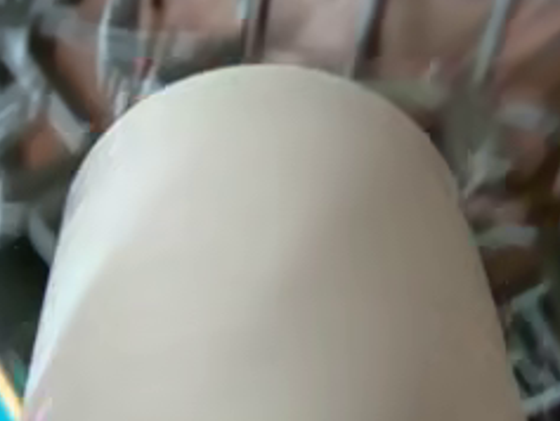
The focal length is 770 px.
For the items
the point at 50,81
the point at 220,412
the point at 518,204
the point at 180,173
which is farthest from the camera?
the point at 50,81

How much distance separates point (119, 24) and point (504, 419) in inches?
8.42

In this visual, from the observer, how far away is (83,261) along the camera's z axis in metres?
0.09

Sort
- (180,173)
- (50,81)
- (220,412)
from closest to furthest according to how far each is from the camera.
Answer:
(220,412)
(180,173)
(50,81)

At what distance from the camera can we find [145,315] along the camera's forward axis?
80 mm

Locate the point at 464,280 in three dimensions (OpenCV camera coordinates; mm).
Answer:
(22, 8, 92)

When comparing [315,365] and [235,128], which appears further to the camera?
[235,128]

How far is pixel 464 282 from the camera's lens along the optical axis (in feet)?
0.30

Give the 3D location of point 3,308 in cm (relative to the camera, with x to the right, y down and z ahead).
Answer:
(-9.0, 3.2, 24.7)

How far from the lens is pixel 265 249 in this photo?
0.267ft

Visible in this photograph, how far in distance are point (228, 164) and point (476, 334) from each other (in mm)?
35

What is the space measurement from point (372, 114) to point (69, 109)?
0.19m

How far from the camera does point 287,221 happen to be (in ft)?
0.28

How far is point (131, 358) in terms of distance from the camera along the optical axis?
77mm

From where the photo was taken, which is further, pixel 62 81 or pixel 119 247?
pixel 62 81

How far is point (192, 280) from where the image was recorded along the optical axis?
8.0 cm

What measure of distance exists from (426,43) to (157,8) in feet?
0.29

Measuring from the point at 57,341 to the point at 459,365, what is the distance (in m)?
0.04

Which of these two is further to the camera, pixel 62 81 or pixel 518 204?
pixel 62 81

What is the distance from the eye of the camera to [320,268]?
0.08 meters

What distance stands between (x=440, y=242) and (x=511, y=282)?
174 millimetres

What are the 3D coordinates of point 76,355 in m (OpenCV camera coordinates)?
(-0.022, 0.016, 0.082)

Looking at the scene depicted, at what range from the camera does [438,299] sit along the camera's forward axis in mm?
86
